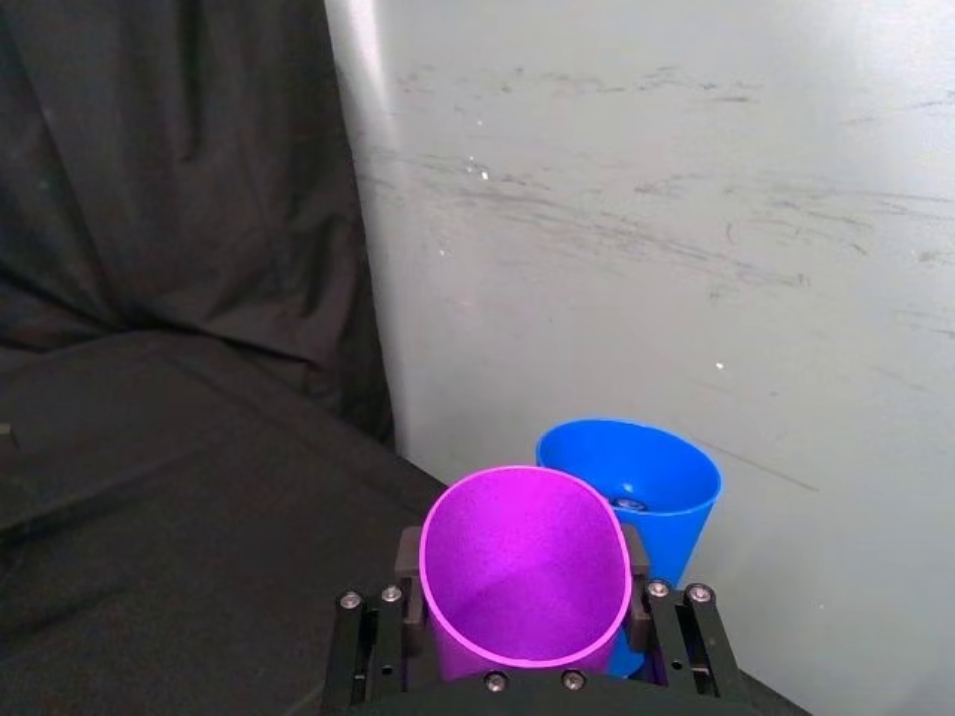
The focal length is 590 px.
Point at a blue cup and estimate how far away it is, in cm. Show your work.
Location: (661, 485)
Opposite edges: (582, 420), (699, 536)
Span in pixels = sqrt((699 - 582)^2 + (536 - 420)^2) = 165 px
Physical span: about 7.4 cm
Depth = focal length * physical span / span in pixels = 590 * 7.4 / 165 = 26.5 cm
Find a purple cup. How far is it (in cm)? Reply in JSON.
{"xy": [525, 566], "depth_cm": 17.1}
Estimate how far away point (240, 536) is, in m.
0.42
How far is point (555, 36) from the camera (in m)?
0.57
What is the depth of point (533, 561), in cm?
17.0
